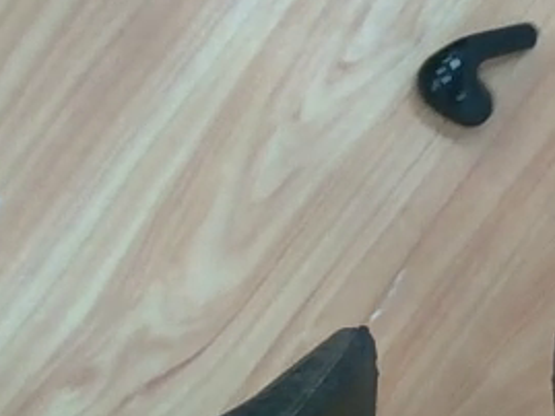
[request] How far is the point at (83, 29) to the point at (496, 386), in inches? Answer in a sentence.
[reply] The real-world distance between the point at (83, 29) and the point at (496, 386) is approximately 4.7 inches.
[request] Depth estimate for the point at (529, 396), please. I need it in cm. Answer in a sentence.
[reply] The distance from the camera to the point at (529, 396) is 20.0 centimeters.
